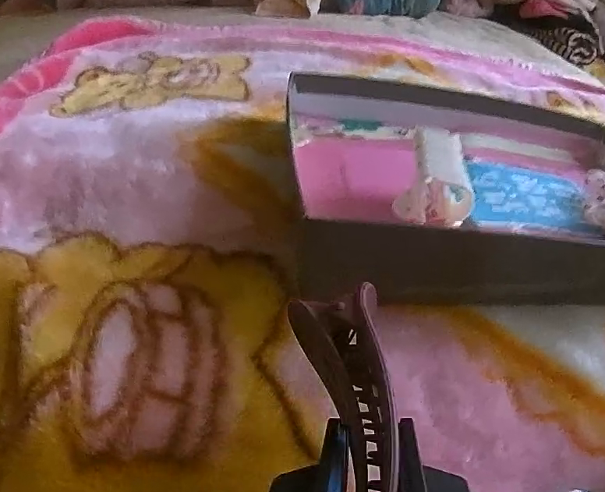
**For this image, determine the depth of the spot at (430, 316).**
Its depth is about 19.5 centimeters.

**For this image, determine the depth of the spot at (356, 455).**
Its depth is about 9.7 centimeters.

**For this image, determine the depth of the spot at (308, 320).**
Its depth is about 12.3 centimeters.

